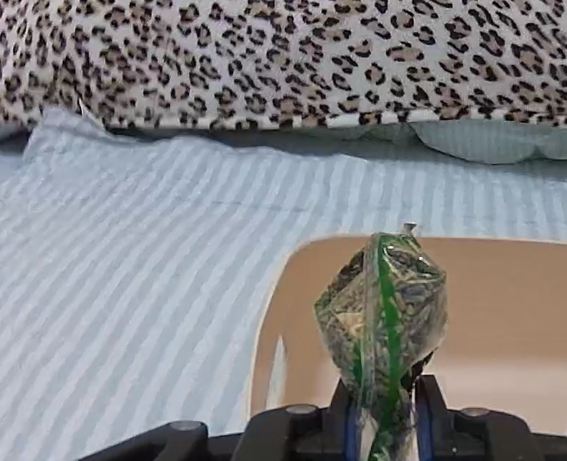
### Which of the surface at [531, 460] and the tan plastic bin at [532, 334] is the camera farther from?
tan plastic bin at [532, 334]

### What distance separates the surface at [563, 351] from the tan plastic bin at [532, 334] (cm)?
3.4

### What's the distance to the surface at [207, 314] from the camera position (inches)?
18.1

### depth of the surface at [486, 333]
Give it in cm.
37.6

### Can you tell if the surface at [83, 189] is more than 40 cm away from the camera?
yes

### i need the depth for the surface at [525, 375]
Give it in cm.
37.9

